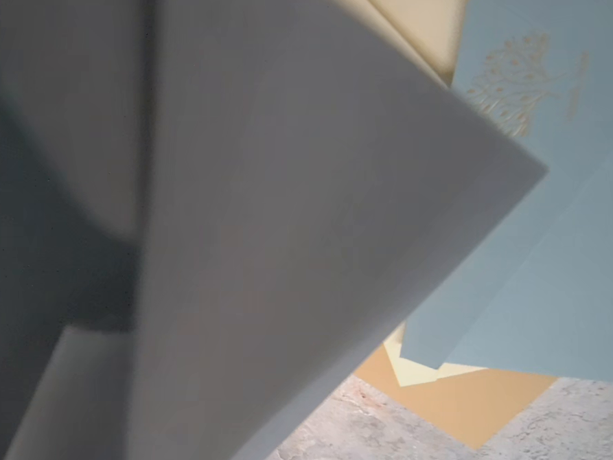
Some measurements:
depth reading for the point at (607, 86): 22 cm.
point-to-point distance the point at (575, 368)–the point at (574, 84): 11 cm.
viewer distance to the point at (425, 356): 26 cm.
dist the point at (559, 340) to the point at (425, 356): 5 cm.
